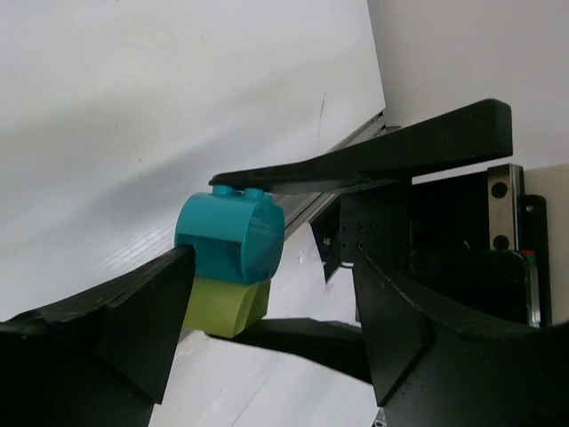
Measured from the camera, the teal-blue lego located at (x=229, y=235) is fourteen centimetres away.
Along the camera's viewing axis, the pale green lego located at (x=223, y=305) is fifteen centimetres out.
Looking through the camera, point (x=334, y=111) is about fifty-seven centimetres away.
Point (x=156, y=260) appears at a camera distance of thirteen centimetres.
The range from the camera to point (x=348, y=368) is fourteen centimetres.
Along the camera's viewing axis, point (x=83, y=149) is twenty-eight centimetres out.
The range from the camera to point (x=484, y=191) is fifteen centimetres.
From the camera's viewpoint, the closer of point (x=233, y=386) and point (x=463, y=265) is point (x=463, y=265).
